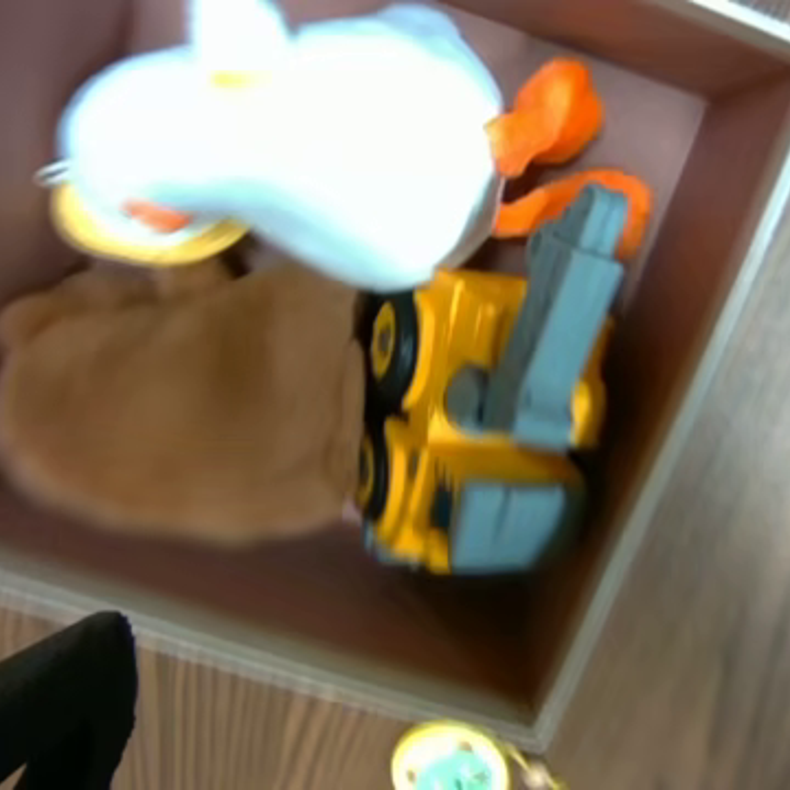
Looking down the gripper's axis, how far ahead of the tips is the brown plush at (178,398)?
Estimated 9.6 centimeters.
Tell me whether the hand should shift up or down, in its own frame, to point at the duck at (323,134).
It's up in the gripper's frame.
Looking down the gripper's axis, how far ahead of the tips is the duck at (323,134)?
Estimated 11.5 centimeters.
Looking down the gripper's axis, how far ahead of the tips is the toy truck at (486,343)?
Estimated 11.3 centimeters.
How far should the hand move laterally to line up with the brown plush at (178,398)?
Maybe 8.0 centimeters to the left.
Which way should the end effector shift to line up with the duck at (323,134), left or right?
That's left.
